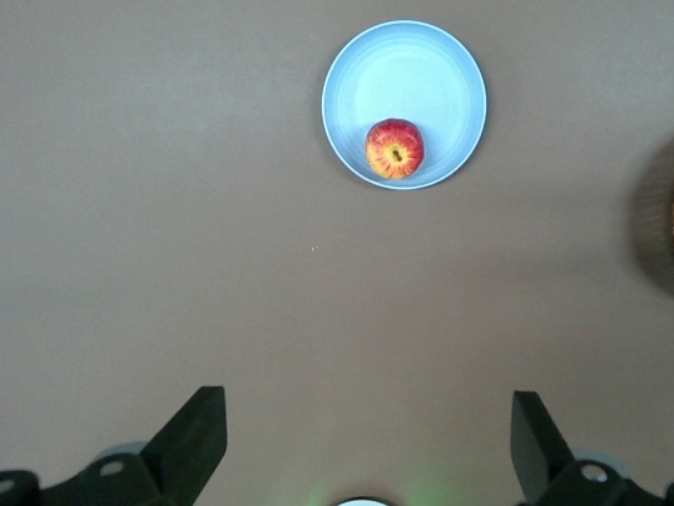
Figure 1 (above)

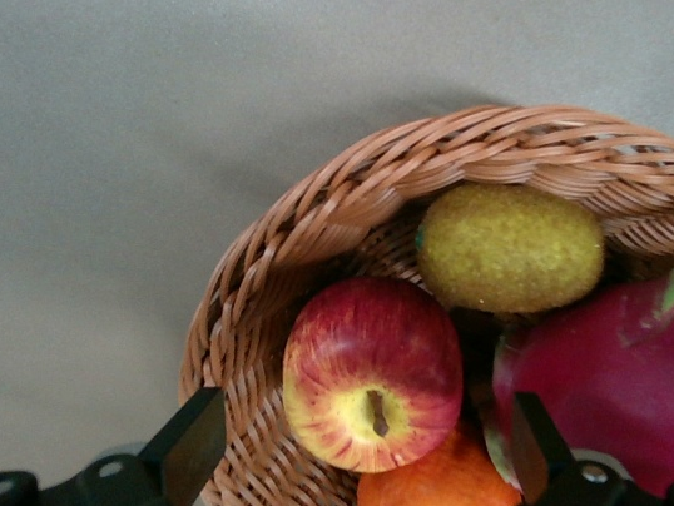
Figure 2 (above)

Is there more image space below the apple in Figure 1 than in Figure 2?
Yes
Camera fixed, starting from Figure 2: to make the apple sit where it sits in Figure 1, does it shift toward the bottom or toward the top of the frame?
Toward the top
